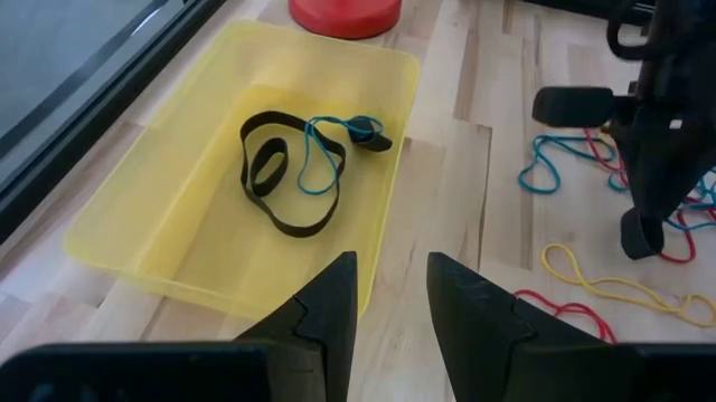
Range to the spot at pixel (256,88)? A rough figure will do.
38 centimetres

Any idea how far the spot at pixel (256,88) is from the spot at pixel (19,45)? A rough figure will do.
213 centimetres

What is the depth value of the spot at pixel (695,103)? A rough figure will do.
23 centimetres

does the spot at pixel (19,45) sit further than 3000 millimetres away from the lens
Nope

